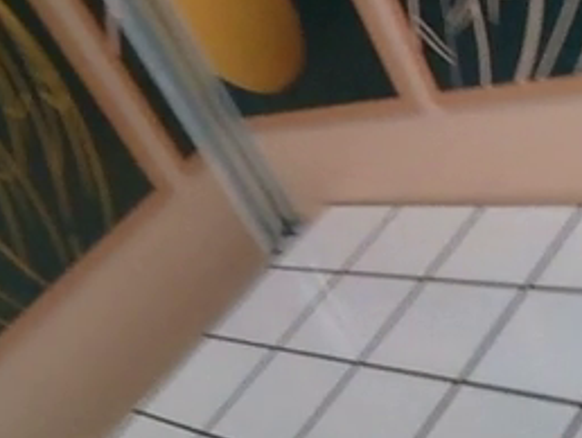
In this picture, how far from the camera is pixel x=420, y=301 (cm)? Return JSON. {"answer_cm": 72.0}
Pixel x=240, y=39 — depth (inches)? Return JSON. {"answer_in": 34.0}
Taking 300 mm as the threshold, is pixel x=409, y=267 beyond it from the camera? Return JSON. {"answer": true}
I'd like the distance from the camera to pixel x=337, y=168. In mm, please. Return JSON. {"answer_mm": 901}
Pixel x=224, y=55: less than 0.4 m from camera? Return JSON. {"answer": false}
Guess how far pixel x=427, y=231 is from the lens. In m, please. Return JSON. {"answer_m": 0.804}
